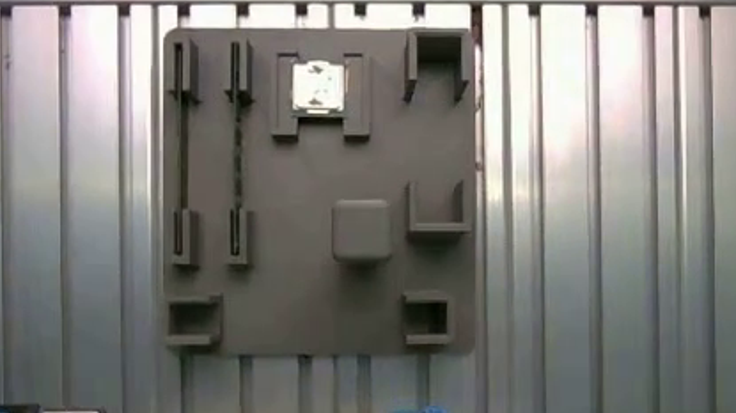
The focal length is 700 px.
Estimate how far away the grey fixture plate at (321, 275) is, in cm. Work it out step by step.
Actual size ≈ 21.8 cm
Edges: (319, 29), (319, 355)
Apparent size = 355 - 29 = 326 px
Distance from the camera = focal length * actual size / apparent size = 700 * 21.8 / 326 = 46.8 cm
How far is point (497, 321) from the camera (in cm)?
47.9
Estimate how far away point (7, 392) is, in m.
0.470
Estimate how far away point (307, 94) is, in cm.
45.5
